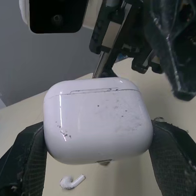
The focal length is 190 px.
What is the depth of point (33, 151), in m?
0.072
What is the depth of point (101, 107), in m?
0.088
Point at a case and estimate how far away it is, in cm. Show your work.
Position in the image: (97, 121)
Edge pixels: (43, 125), (148, 116)
Apparent span = sqrt((148 - 43)^2 + (125 - 116)^2) = 105 px
Actual span: about 4.9 cm
Distance from the camera = focal length * actual span / apparent span = 190 * 4.9 / 105 = 8.9 cm
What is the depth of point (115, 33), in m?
0.125
